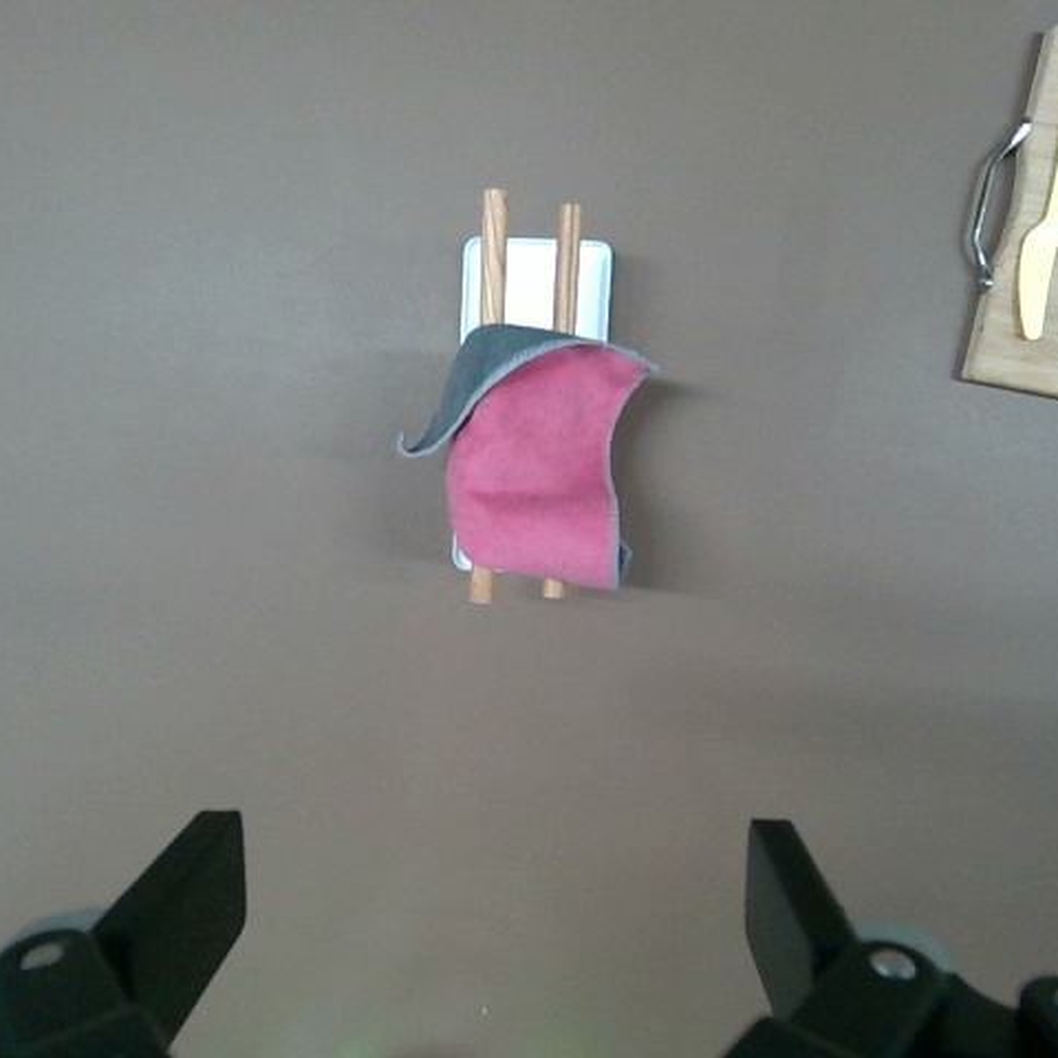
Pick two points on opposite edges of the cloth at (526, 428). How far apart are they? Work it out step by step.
Physical size ~ 14.1 cm
Opposite edges: (503, 570), (543, 330)
Size in the image = sqrt((543 - 503)**2 + (570 - 330)**2) = 243 px
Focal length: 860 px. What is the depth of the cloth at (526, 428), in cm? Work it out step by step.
Depth = focal length * physical size / size in the image = 860 * 14.1 / 243 = 49.9 cm
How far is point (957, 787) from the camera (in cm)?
64.8
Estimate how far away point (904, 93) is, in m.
0.593
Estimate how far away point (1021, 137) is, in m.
0.585
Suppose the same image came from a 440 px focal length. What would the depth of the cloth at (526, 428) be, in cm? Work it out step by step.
Depth = focal length * physical size / size in the image = 440 * 14.1 / 243 = 25.5 cm
